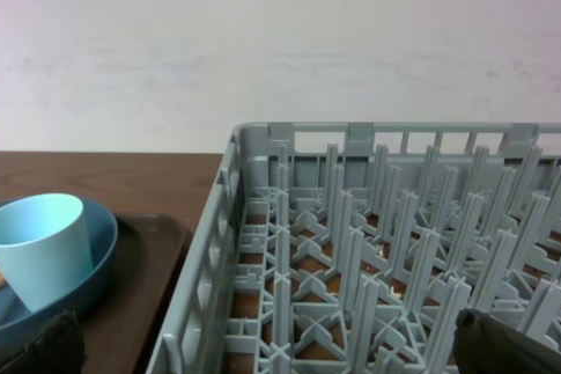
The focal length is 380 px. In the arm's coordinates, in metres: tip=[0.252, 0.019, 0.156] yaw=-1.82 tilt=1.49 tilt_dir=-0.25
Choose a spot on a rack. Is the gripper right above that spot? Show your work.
Rack: pixel (401, 266)
Where the gripper would land: below the picture
Error right in the picture: about 0.128 m
Error up in the picture: about 0.220 m
Picture right, in the arm's axes = (cos(yaw), sin(yaw)) = (cos(-1.82), sin(-1.82)) = (-0.247, -0.969)
Picture up, in the arm's axes = (-sin(yaw), cos(yaw)) = (0.969, -0.247)
Move = error right * picture right + error up * picture up = 0.128 * (-0.247, -0.969) + 0.220 * (0.969, -0.247) = (0.182, -0.178) m
New position = tip + move = (0.252, 0.019) + (0.182, -0.178) = (0.434, -0.159) m
Length of the move = sqrt(0.182^2 + (-0.178)^2) = 0.255 m
Lined up (within 0.02 m)? 0.255 >= 0.02, so no
